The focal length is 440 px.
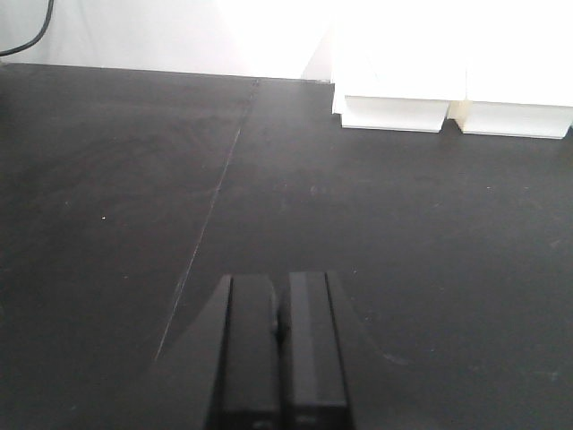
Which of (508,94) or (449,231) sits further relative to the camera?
(508,94)

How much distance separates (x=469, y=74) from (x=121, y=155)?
16.82 inches

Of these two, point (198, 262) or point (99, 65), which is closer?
point (198, 262)

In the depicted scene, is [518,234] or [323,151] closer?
[518,234]

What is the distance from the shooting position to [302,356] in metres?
0.084

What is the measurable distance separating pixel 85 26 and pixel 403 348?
72.5cm

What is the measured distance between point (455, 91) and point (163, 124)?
1.213ft

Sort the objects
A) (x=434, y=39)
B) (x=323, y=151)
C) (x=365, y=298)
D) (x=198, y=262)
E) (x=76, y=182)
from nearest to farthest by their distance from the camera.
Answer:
(x=365, y=298), (x=198, y=262), (x=76, y=182), (x=323, y=151), (x=434, y=39)

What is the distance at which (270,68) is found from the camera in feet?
2.529

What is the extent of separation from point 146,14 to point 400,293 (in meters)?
0.632

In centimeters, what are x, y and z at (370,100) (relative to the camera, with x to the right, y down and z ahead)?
(11.9, -12.1, 56.9)

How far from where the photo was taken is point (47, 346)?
287mm

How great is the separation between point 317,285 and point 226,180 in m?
0.369

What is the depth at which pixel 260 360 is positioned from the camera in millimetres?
84

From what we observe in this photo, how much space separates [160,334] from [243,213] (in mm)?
148

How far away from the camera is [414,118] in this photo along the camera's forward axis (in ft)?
1.901

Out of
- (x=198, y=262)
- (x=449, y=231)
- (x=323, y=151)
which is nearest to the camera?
(x=198, y=262)

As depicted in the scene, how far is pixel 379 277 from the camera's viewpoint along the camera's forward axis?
0.352 meters

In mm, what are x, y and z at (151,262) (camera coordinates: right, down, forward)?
(-101, 54, 356)

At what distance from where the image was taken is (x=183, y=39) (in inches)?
29.86

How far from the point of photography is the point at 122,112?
2.008 feet

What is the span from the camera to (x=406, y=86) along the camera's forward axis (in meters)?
0.544

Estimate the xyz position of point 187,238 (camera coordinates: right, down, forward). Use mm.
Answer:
(-77, 38, 383)
